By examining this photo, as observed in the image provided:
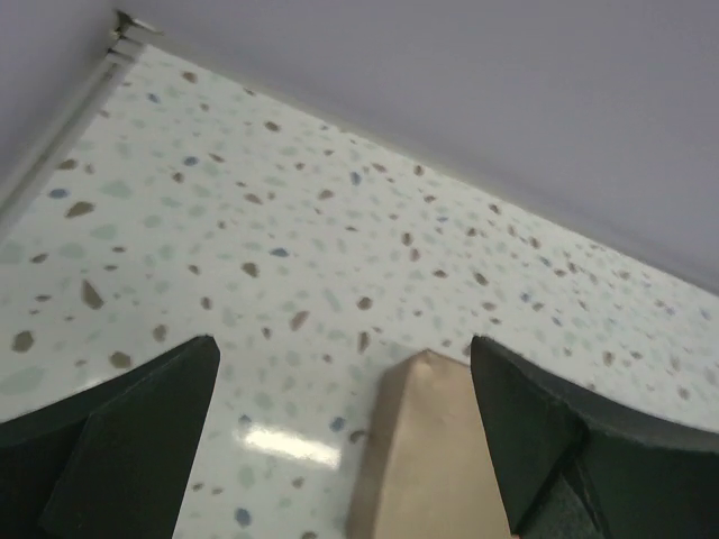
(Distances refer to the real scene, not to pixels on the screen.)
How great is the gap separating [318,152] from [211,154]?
0.133 meters

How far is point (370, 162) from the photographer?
589 millimetres

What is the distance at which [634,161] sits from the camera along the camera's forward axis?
58.7 cm

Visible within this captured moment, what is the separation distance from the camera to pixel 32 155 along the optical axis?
428 mm

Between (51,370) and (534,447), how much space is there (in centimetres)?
40.0

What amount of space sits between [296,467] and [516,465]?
33.5cm

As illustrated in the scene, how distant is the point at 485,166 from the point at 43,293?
1.828 ft

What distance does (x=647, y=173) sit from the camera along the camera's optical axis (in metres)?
0.601

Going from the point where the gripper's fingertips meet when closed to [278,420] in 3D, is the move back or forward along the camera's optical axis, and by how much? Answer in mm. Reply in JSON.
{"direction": "forward", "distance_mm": 261}

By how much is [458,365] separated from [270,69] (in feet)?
1.428

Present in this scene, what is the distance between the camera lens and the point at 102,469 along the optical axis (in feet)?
0.273

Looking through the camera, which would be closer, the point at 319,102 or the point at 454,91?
the point at 454,91

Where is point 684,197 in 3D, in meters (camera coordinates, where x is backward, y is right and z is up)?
(-0.625, 0.459, 0.110)

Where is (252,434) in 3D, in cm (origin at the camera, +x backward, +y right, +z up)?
(-39.6, -10.4, -14.6)

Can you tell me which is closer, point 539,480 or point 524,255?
point 539,480

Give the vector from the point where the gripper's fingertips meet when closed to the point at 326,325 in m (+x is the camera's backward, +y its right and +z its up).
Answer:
(-0.319, -0.035, -0.031)

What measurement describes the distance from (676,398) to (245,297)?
61.6cm

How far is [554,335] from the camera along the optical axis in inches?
22.96

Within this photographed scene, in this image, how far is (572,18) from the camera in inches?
17.64

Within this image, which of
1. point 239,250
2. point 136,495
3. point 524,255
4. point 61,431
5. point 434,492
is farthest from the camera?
point 524,255

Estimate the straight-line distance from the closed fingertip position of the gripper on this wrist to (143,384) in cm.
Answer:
6.5

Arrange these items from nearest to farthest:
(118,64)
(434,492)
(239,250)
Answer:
(434,492) < (239,250) < (118,64)

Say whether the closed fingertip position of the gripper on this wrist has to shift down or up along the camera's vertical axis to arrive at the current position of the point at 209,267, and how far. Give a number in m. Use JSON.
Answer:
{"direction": "up", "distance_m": 0.030}

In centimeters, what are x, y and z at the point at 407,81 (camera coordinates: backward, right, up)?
(-54.5, 5.1, 24.0)

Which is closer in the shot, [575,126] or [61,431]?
[61,431]

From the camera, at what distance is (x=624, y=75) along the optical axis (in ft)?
1.609

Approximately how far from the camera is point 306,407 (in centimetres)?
42.4
